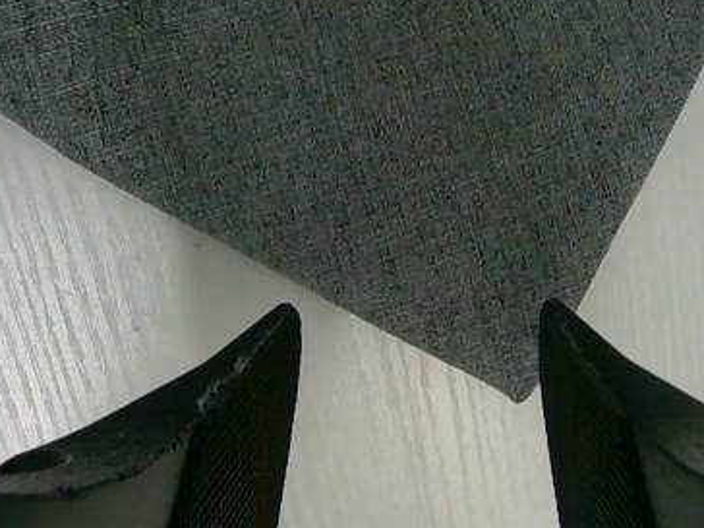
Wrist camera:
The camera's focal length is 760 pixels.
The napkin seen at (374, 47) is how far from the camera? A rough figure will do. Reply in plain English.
Roughly 197 mm from the viewpoint.
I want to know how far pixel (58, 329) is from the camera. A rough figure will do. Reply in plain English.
Its depth is about 195 mm.
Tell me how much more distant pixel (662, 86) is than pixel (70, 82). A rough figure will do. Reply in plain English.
About 30 mm.
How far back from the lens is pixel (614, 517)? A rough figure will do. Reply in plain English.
86 mm, roughly.
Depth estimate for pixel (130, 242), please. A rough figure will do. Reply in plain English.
195 mm.
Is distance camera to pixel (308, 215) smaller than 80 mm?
no
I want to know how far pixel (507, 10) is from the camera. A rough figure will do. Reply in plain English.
Roughly 201 mm.
